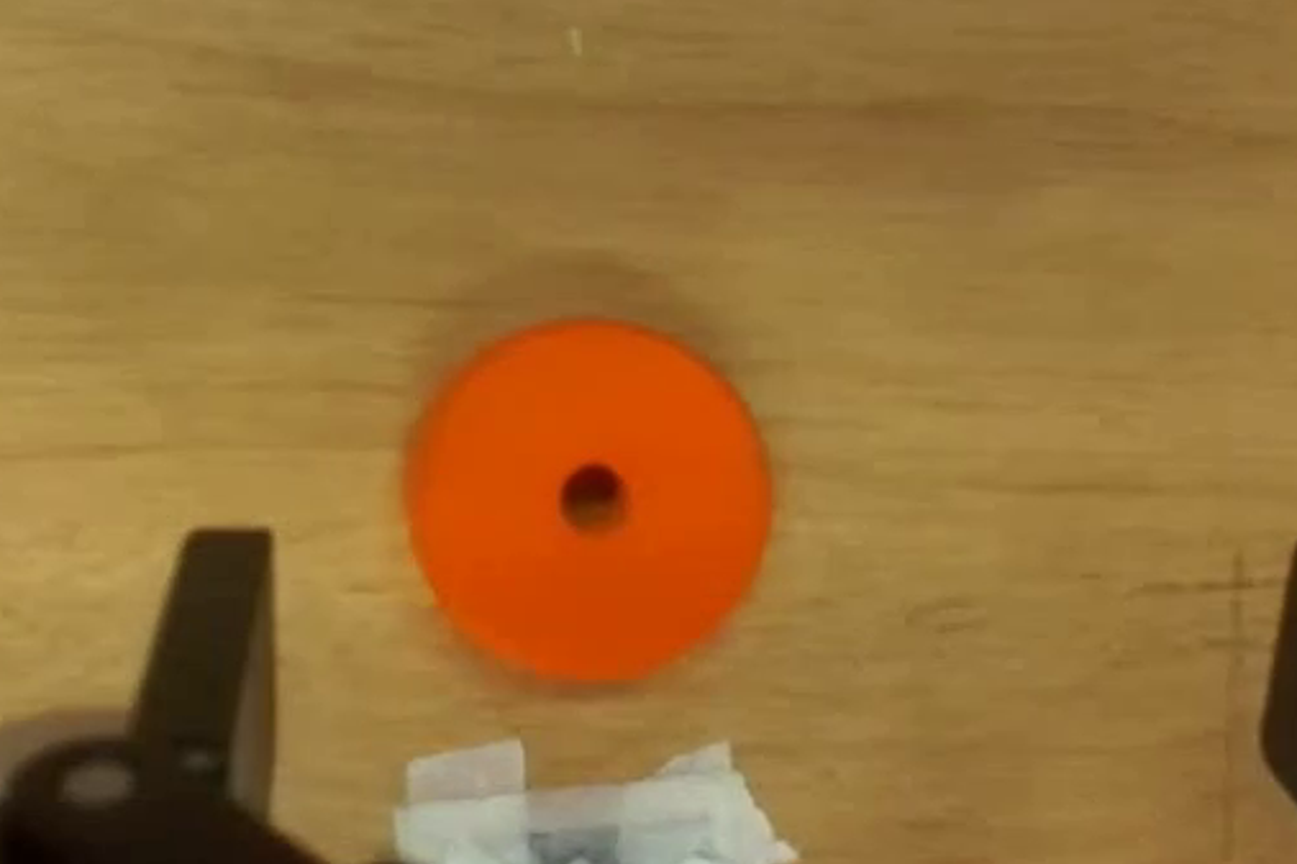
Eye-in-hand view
I'm about to grab the orange disk at (588, 503). How wide is it?

For the orange disk at (588, 503), the width is 3.6 cm.

If I'm looking through this camera, how far away is the orange disk at (588, 503)?

Seen from the camera, the orange disk at (588, 503) lies at a depth of 19.4 cm.

